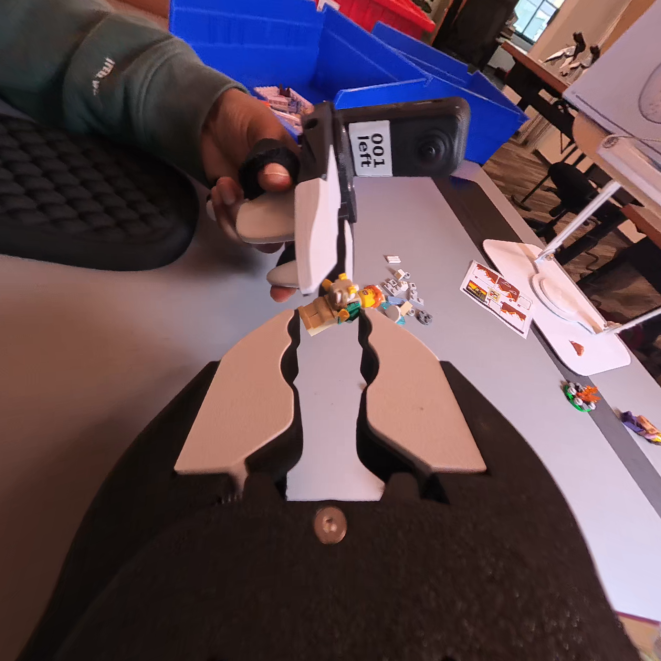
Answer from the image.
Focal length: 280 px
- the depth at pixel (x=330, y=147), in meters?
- Roughly 0.154 m from the viewpoint.
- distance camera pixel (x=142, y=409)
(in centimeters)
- It's 16.2 cm away.
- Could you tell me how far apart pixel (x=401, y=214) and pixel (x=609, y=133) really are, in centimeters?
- It's about 22.8 cm.
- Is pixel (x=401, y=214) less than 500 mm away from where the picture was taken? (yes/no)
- yes
